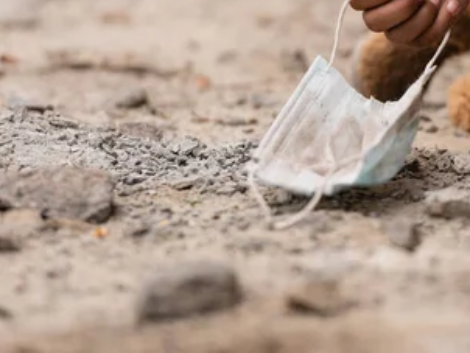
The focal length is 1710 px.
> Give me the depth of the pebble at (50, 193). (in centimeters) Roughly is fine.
104 centimeters
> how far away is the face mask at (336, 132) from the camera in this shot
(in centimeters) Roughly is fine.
110 centimeters
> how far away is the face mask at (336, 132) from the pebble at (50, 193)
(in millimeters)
185 millimeters
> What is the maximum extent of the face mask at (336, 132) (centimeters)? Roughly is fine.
16 centimeters
